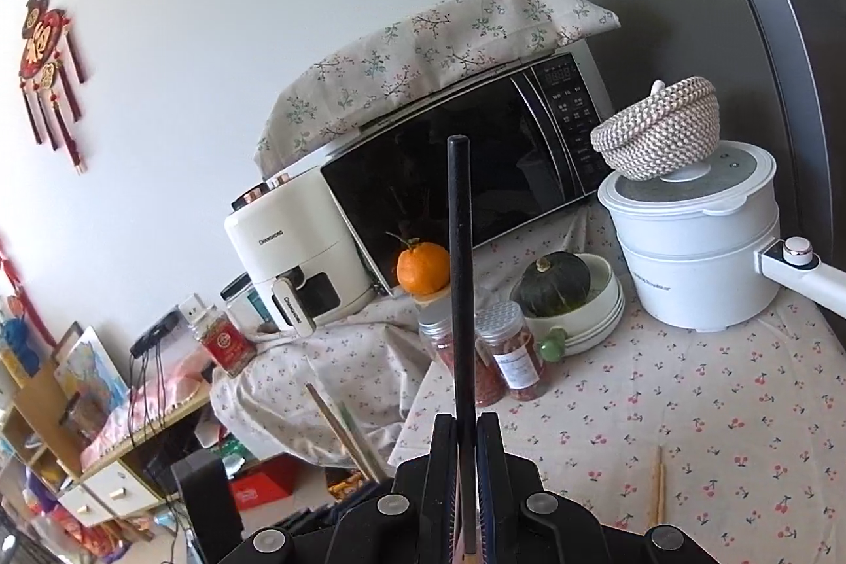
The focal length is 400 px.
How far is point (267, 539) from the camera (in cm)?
6.4
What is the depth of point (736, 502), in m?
0.270
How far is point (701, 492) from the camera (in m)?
0.299
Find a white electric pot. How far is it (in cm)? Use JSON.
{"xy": [707, 260], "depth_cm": 37.3}
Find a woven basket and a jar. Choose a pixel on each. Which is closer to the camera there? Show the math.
Woven basket: pixel (670, 129), depth ≈ 35.1 cm
Jar: pixel (504, 330), depth ≈ 44.9 cm
Comparison: 35.1 < 44.9
Closer: woven basket
